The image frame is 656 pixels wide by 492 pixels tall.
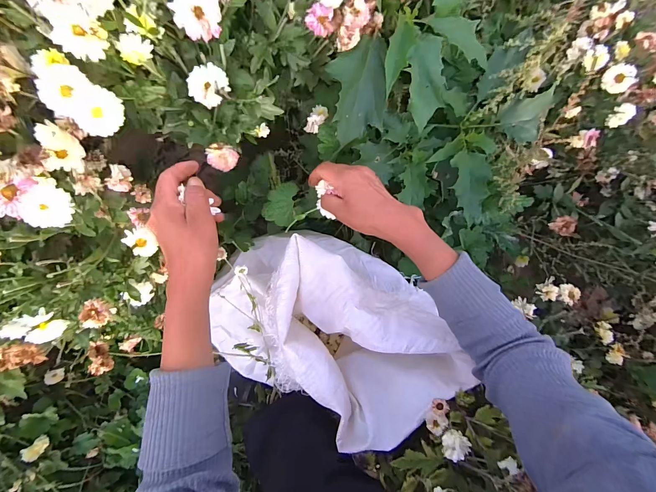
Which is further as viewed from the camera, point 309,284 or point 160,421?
point 309,284

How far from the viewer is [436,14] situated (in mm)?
463

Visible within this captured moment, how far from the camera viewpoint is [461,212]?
0.572 meters

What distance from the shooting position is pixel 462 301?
34.9 cm

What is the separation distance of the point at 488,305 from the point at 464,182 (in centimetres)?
29.5

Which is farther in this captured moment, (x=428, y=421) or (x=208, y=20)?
(x=428, y=421)

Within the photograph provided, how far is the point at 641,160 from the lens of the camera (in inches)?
23.27

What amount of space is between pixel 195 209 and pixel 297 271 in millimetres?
188

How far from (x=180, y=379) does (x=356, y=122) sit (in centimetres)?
42.1

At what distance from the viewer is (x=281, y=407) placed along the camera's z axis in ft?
1.906

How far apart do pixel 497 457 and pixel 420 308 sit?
7.82 inches

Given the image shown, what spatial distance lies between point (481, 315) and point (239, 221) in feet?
1.676

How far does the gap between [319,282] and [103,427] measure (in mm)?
585

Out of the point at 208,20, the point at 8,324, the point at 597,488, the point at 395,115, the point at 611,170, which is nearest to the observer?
the point at 597,488

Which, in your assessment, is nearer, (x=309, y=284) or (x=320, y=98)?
(x=309, y=284)

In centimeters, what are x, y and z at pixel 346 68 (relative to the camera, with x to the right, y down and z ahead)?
(2.7, -26.0, 46.4)

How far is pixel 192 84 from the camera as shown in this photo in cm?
33.5

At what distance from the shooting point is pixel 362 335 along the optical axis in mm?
434

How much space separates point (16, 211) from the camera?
0.891 ft

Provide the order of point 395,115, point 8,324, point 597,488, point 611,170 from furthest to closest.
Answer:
point 611,170 > point 395,115 > point 8,324 > point 597,488

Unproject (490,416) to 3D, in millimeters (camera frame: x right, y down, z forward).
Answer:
(182, 190, 353)

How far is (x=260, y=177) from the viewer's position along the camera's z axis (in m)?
0.648

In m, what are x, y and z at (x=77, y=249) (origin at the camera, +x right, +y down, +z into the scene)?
(-0.312, 0.005, 0.394)
